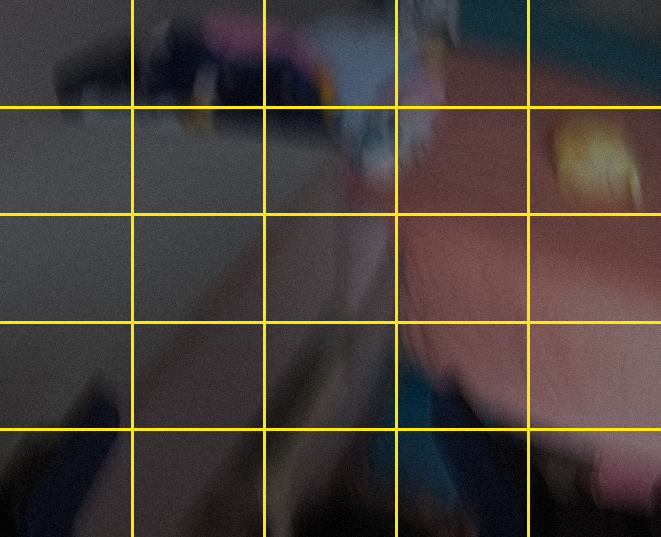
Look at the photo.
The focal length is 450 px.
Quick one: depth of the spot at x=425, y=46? Approximately 130.8cm.
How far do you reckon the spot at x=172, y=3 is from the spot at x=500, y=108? Around 87.1cm, point to point.
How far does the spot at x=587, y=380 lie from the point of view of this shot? The depth is 73.3cm.
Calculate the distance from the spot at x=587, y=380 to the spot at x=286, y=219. Roughly 72.0cm.
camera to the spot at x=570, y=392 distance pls 76.6cm from the camera.
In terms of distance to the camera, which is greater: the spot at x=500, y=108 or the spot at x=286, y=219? The farther one is the spot at x=500, y=108.
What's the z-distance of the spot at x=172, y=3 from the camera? It's about 71.0cm away.
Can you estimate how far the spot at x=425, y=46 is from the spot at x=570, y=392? About 111.0cm.
